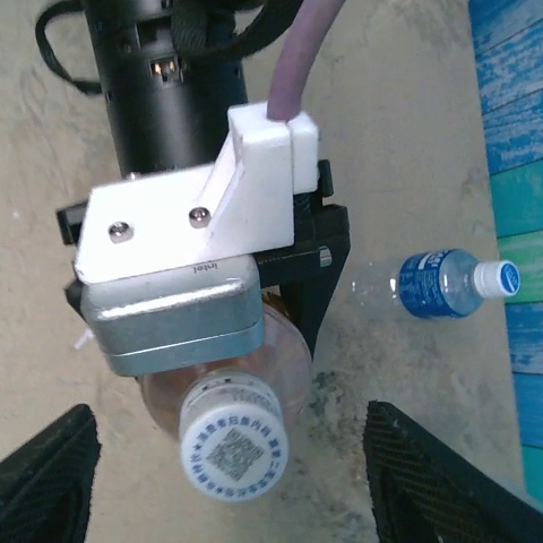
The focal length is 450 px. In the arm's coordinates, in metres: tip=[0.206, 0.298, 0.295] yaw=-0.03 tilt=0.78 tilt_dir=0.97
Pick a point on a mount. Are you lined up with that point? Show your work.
Mount: at (249, 182)
Going straight down, the gripper lands at: (188, 406)
Error right in the picture ≈ 0.000 m
Error up in the picture ≈ 0.050 m
Picture right, in the arm's axes = (cos(yaw), sin(yaw)) = (cos(-0.03), sin(-0.03)) = (1.000, -0.030)
Picture up, in the arm's axes = (-sin(yaw), cos(yaw)) = (0.030, 1.000)
Move = error right × picture right + error up × picture up = 0.000 × (1.000, -0.030) + 0.050 × (0.030, 1.000) = (0.002, 0.050) m
New position = tip + move = (0.206, 0.298) + (0.002, 0.050) = (0.208, 0.348) m
Distance to move = √(0.002² + 0.050²) = 0.050 m
Lined up (within 0.02 m)? 0.050 ≥ 0.02, so no
